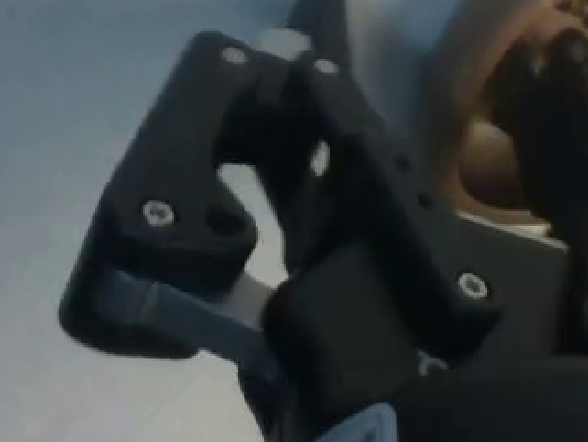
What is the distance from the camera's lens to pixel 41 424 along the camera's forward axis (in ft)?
1.152

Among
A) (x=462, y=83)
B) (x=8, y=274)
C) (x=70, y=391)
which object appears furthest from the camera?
(x=70, y=391)

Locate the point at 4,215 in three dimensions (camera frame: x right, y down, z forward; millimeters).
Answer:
(-76, -1, 293)

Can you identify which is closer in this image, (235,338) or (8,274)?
(235,338)

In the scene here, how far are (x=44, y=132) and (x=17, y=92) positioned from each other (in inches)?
0.52

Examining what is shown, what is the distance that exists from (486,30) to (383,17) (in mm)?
29

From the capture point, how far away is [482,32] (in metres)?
0.244

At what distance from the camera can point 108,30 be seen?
258 mm

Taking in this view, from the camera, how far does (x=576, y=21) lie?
0.260 m

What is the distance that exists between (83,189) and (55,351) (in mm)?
63

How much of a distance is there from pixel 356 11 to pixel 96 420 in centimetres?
16.4

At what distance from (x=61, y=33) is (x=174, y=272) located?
124mm

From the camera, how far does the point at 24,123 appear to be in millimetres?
274

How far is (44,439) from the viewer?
0.356 metres

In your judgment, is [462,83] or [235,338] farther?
[462,83]

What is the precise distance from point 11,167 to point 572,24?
0.142m

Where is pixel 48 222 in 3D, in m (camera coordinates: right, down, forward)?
(-0.065, 0.000, 0.296)

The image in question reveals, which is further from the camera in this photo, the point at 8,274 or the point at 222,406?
the point at 222,406

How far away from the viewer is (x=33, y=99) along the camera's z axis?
10.61 inches

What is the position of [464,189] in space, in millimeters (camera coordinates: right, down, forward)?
(41, -8, 268)

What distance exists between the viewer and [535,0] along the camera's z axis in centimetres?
23.6

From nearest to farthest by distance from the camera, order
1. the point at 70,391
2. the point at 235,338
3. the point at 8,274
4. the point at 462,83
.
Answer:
the point at 235,338 < the point at 462,83 < the point at 8,274 < the point at 70,391

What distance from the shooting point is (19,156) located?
0.280m
